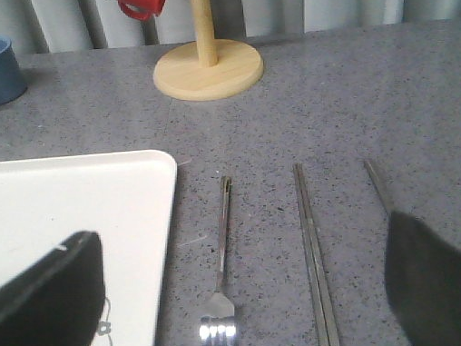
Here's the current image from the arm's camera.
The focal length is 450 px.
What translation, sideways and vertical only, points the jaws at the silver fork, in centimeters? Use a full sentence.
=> You point straight at the silver fork after moving 1.8 cm to the left and 16.6 cm down.
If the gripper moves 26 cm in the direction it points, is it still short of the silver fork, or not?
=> Nope.
